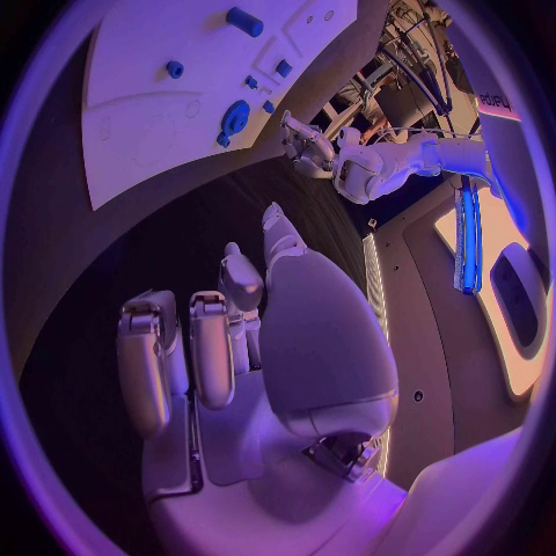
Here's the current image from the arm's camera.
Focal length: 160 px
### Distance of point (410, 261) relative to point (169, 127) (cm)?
221.2 cm

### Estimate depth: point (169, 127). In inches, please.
5.4 in

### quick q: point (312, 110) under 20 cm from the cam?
No

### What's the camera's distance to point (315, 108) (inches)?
18.4 in

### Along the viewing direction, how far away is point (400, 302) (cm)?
130.4 cm

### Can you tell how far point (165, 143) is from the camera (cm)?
15.0 cm

